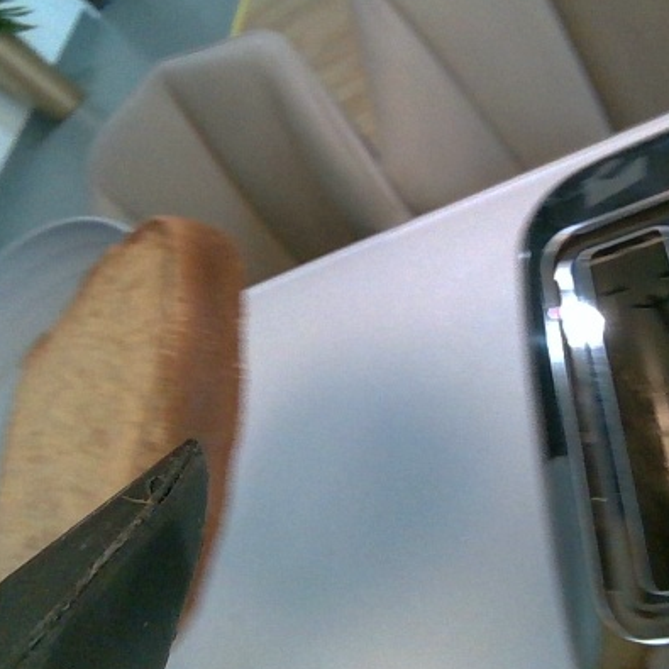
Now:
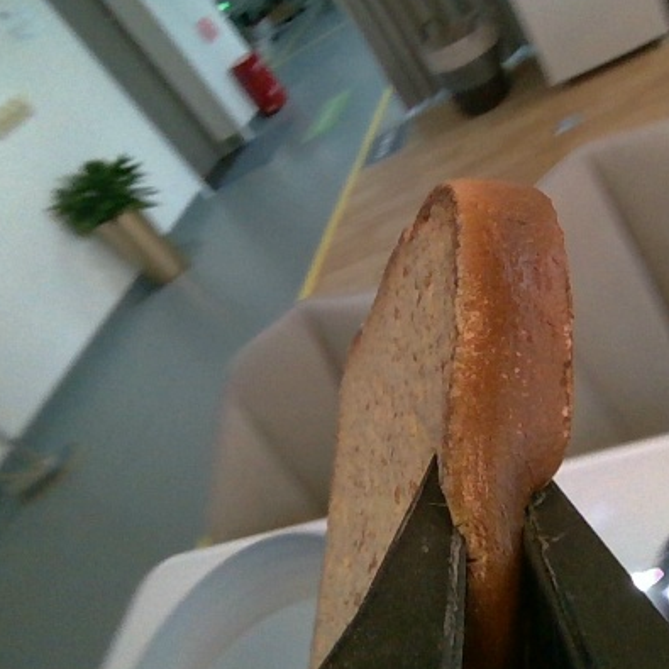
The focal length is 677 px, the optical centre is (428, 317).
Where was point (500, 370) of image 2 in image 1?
moved
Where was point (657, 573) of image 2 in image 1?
[518, 248]
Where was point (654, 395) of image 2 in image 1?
[561, 134]
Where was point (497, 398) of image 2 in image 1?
moved
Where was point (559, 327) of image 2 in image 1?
moved
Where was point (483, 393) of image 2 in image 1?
moved
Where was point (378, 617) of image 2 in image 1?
on the gripper
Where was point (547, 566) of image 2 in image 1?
on the gripper
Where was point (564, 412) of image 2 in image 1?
moved
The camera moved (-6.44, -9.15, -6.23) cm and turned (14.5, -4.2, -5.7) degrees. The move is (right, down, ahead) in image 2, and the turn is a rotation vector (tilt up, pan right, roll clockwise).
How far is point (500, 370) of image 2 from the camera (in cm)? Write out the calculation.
Same point in image 1: it moved, so can't triangulate
Depth by eye ≈ 8.9 cm
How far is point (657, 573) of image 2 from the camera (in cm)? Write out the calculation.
Same point in image 1: (518, 248)
Lens distortion: small
With the camera's turn undone = (518, 248) rotated by (-14.5, 4.2, 5.7) degrees = (568, 432)
Parallax in y = 432 − 573 = -141 px
Pixels from centre = 432 − 317 = 115 px
Depth = (focal length × move down − pixels from centre × move ahead) / parallax = (677 × (-9.15) − 115 × (-6.23)) / (-141) = (-6194.55 − (-716.45)) / (-141) = -5478.1 / (-141) = 38.9 cm
